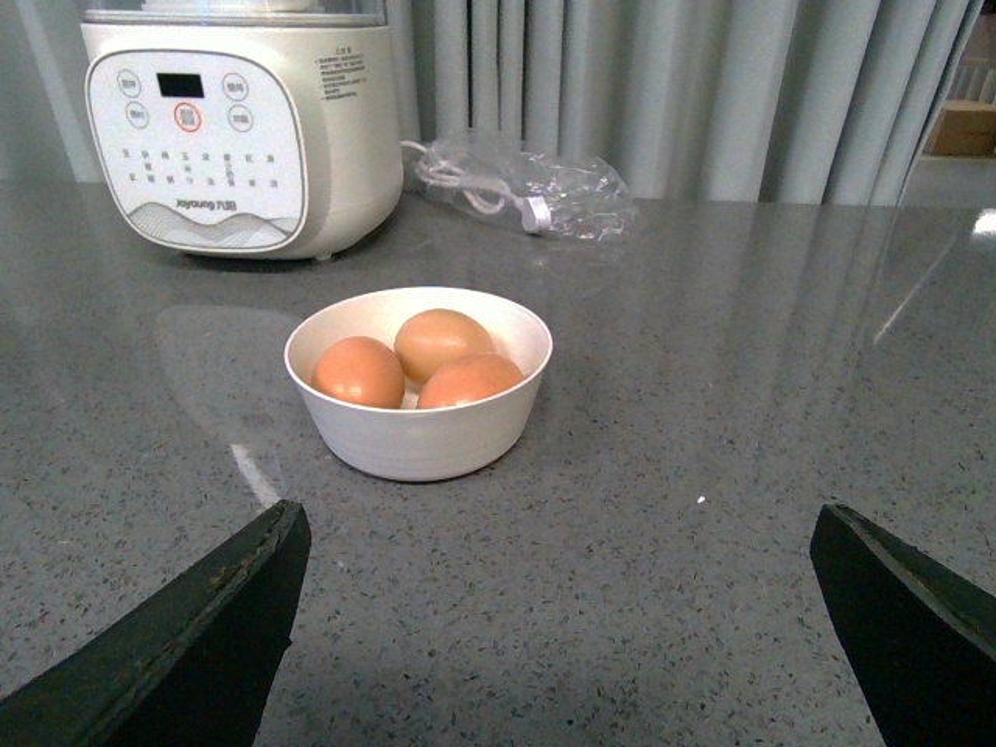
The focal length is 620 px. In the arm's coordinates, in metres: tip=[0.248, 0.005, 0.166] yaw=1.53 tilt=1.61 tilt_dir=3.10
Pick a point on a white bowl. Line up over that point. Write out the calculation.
White bowl: at (417, 438)
Where the gripper would land: below the picture
Error right in the picture: about -0.041 m
Error up in the picture: about 0.123 m
Picture right, in the arm's axes = (cos(yaw), sin(yaw)) = (cos(1.53), sin(1.53)) = (0.041, 0.999)
Picture up, in the arm's axes = (-sin(yaw), cos(yaw)) = (-0.999, 0.041)
Move = error right * picture right + error up * picture up = -0.041 * (0.041, 0.999) + 0.123 * (-0.999, 0.041) = (-0.125, -0.036) m
New position = tip + move = (0.248, 0.005) + (-0.125, -0.036) = (0.123, -0.031) m
Distance to move = sqrt((-0.125)^2 + (-0.036)^2) = 0.130 m
Already lined up (within 0.02 m)? 0.130 >= 0.02, so no
